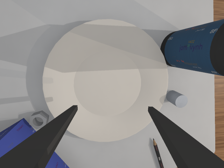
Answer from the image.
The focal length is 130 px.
**Question:** How far into the scene is the pencil at (158, 154), counting from the camera?
**Answer:** 28.0 centimeters

**Question:** Could you tell me how far apart the pencil at (158, 154) and pixel (185, 65) really are?
**Answer:** 20.2 centimeters

**Question:** Which is closer: the plate at (105, 79), the bottle at (196, 48)?
**Answer:** The bottle

**Question:** Camera-to-nut at (37, 123) range?
**Answer:** 22.8 centimeters

**Question:** How much distance separates the camera from pixel (210, 15)?
**Answer:** 23.2 centimeters

**Question:** How far away does the cylinder at (177, 98) sit from the point where this was shot?
**Answer:** 22.8 centimeters

**Question:** What's the camera's distance to pixel (150, 90)?
**Answer:** 23.9 centimeters

